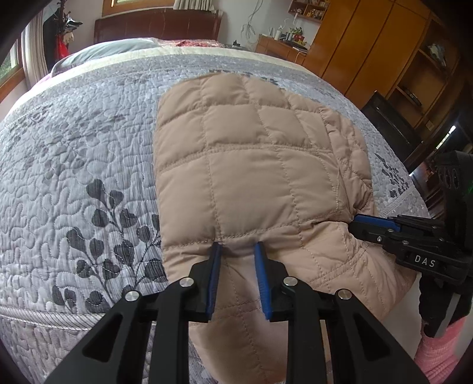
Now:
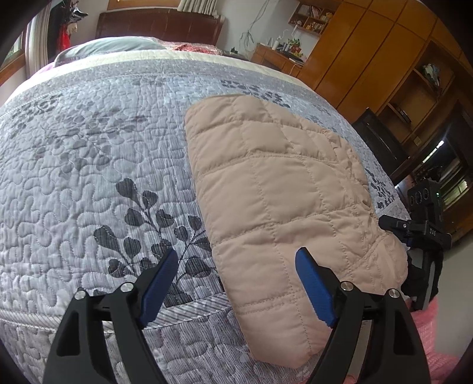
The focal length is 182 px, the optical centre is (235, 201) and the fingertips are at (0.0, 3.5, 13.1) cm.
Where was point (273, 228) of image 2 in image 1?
[223, 241]
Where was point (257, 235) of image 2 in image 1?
[207, 247]
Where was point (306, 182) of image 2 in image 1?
[276, 183]
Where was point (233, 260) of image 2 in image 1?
[179, 268]
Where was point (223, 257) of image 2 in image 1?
[169, 264]
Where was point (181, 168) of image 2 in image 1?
[150, 164]
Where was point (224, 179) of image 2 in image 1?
[175, 180]
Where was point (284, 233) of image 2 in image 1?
[236, 247]
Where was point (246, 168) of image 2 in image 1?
[200, 166]
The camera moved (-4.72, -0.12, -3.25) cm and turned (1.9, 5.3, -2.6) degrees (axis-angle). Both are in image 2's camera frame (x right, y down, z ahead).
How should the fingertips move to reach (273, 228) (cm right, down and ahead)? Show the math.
In image 1: (223, 241)
Lens distortion: small
With the camera's turn undone = (223, 241) rotated by (-1.9, -5.3, 2.6) degrees = (204, 247)
Parallax in x = 204 − 273 = -69 px
Pixels from centre = 204 − 235 = -31 px
Depth = (focal length × move right − pixels from centre × move ahead) / parallax = (182 × (-4.72) − (-31) × (-3.25)) / (-69) = (-859.04 − 100.75) / (-69) = -959.79 / (-69) = 13.9 cm
Right of the camera = (x − centre x) × depth / focal length = (273 − 235) × 13.9 / 182 = 2.9 cm
Down from the camera = (y − centre y) × depth / focal length = (228 − 201) × 13.9 / 182 = 2.1 cm
From the fingertips = (right, down, depth) − fingertips = (2.9, 2.1, 13.9) − (0.0, 3.5, 13.1) = (2.9, -1.4, 0.8) cm
Is that point where the fingertips would close? maybe
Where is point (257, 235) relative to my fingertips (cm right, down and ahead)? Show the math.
In image 1: (207, 247)
Lens distortion: small
With the camera's turn undone = (207, 247) rotated by (-1.9, -5.3, 2.6) degrees = (187, 253)
Parallax in x = 187 − 257 = -70 px
Pixels from centre = 187 − 235 = -48 px
Depth = (focal length × move right − pixels from centre × move ahead) / parallax = (182 × (-4.72) − (-48) × (-3.25)) / (-70) = (-859.04 − 156) / (-70) = -1015.04 / (-70) = 14.5 cm
Right of the camera = (x − centre x) × depth / focal length = (257 − 235) × 14.5 / 182 = 1.8 cm
Down from the camera = (y − centre y) × depth / focal length = (235 − 201) × 14.5 / 182 = 2.7 cm
From the fingertips = (right, down, depth) − fingertips = (1.8, 2.7, 14.5) − (0.0, 3.5, 13.1) = (1.8, -0.8, 1.4) cm
Is that point where the fingertips would close? no
